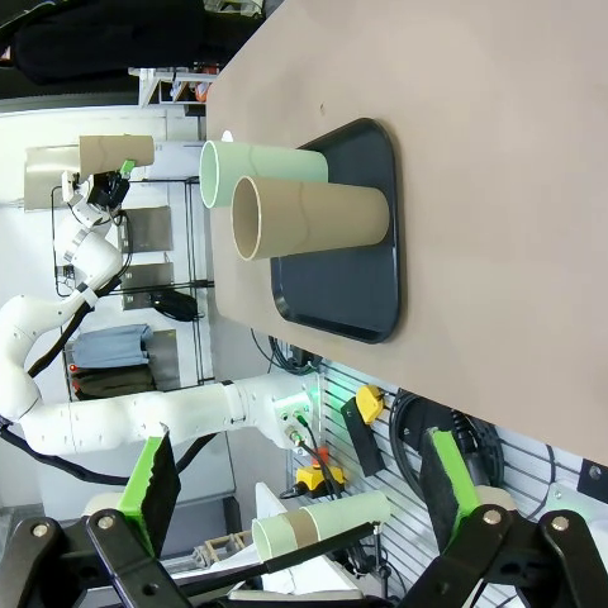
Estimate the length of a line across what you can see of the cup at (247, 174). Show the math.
Actual size ≈ 17.2 cm
Endpoints: (199, 174), (327, 174)
Apparent size = 327 - 199 = 128 px
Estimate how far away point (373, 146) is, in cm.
50.0
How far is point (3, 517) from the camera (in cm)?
404.6
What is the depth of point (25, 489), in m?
4.087
